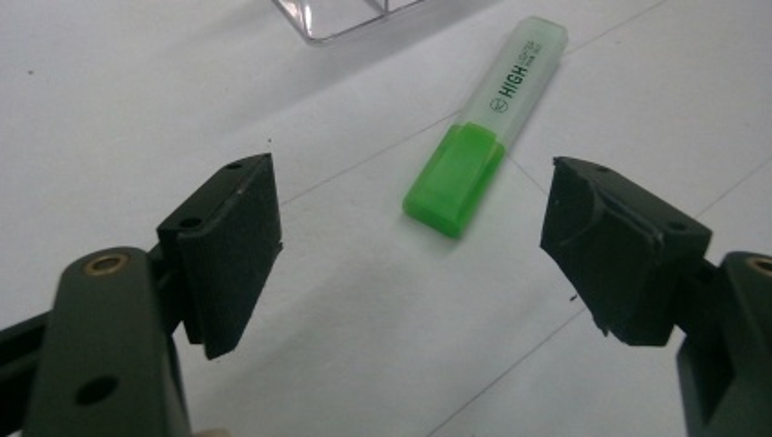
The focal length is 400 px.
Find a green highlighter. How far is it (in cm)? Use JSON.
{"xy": [443, 195], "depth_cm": 14.3}
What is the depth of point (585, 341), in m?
0.13
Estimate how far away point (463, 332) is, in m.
0.13
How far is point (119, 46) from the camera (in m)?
0.19
